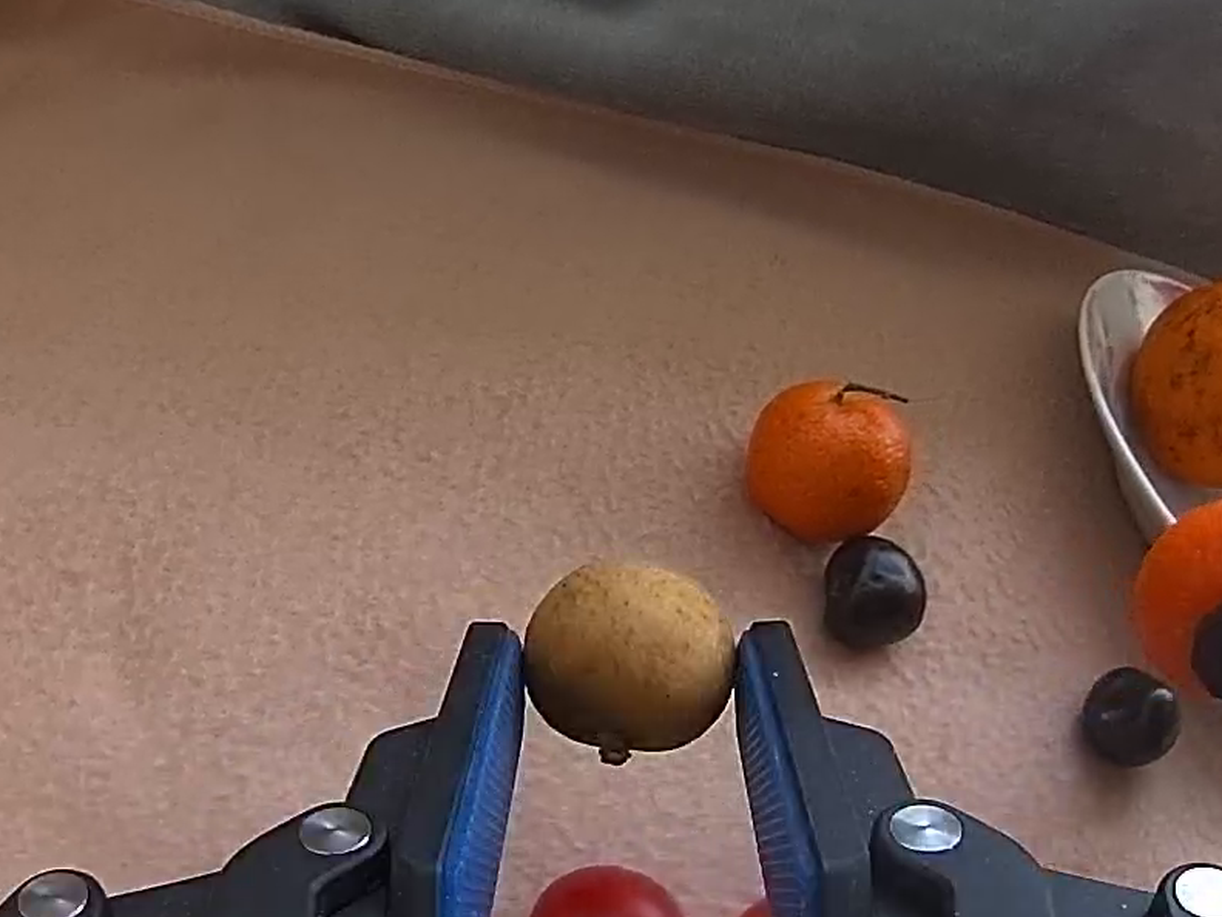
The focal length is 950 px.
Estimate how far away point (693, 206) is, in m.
0.281
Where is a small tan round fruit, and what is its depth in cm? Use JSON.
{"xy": [627, 644], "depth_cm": 11.3}
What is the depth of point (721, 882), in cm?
15.1
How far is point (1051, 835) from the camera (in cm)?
17.6
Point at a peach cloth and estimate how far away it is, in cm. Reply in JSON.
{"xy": [17, 483], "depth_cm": 15.2}
